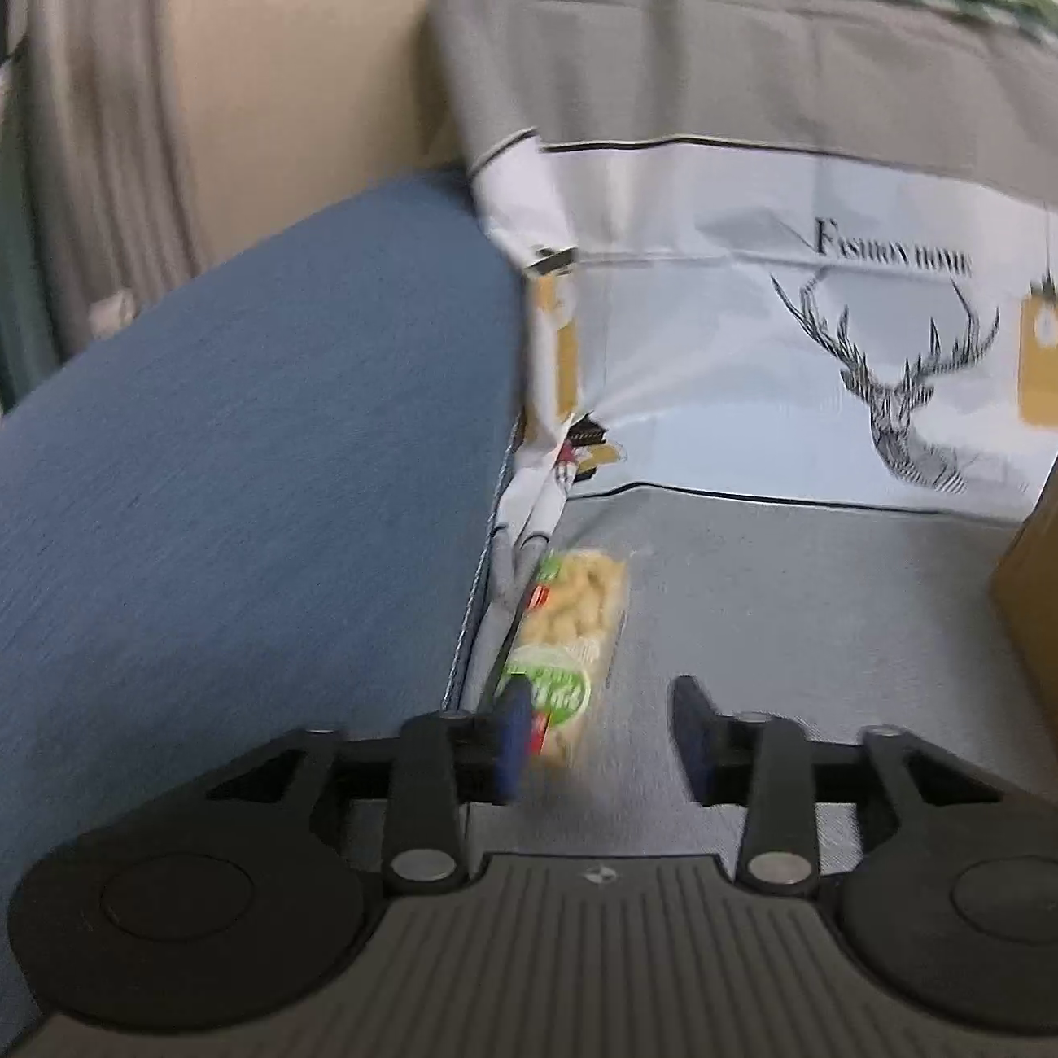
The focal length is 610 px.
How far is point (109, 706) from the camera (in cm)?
7.9
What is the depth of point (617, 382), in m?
0.439
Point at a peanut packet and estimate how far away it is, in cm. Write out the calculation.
Pixel: (574, 636)
Edges: (516, 634), (608, 670)
Size in the image = sqrt((608 - 516)**2 + (670 - 634)**2) = 99 px
Physical size ~ 4.2 cm
Distance from the camera = focal length * physical size / size in the image = 610 * 4.2 / 99 = 25.9 cm
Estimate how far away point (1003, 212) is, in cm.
36.1
